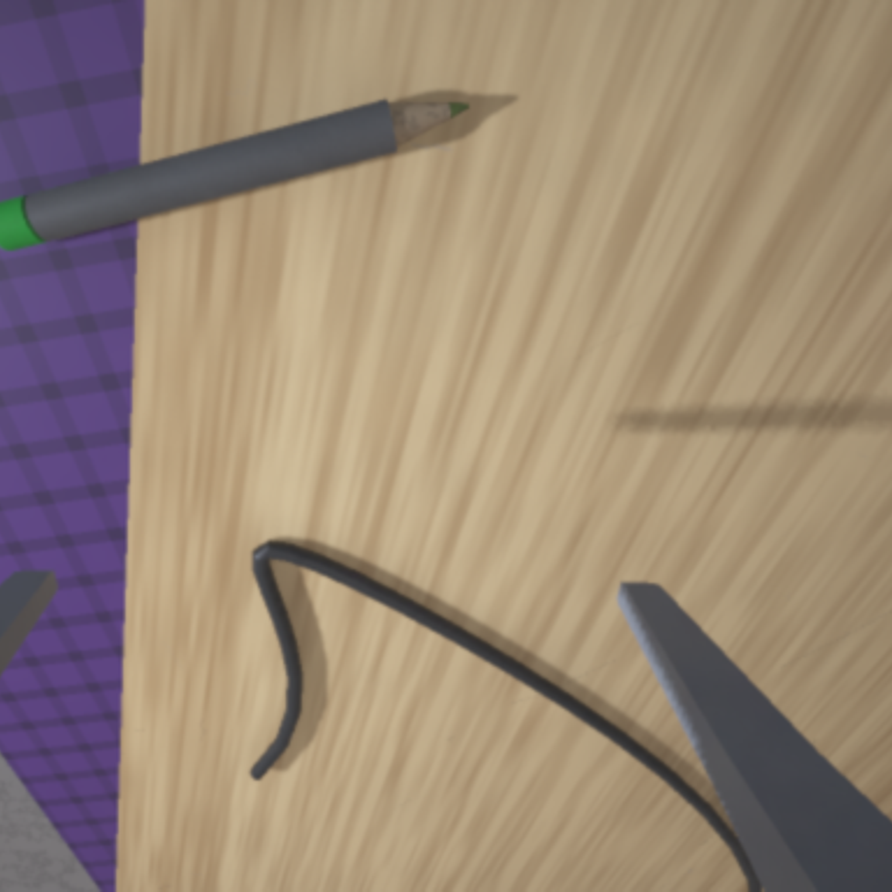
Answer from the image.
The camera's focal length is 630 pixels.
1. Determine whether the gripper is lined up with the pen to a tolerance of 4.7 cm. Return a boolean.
false
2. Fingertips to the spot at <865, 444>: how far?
15.3 cm
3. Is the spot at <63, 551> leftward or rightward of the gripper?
left
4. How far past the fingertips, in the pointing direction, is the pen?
4.6 cm
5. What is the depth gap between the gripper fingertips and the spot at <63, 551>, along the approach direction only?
6.4 cm
